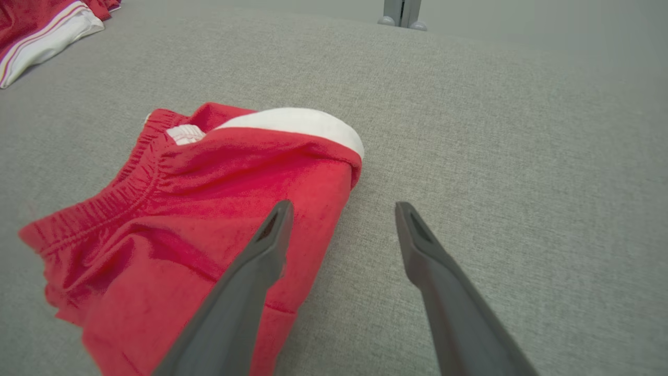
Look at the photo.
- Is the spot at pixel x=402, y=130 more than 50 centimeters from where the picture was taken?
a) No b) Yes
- a
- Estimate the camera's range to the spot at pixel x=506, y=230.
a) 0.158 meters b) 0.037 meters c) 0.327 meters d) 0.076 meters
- a
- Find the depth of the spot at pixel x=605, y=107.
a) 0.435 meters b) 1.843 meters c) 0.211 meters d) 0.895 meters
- c
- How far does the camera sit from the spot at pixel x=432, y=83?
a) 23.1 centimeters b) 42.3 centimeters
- a
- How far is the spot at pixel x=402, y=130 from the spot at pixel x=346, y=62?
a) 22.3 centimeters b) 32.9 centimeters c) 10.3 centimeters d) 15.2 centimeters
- c
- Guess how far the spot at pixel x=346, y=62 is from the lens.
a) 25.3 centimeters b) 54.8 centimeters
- a
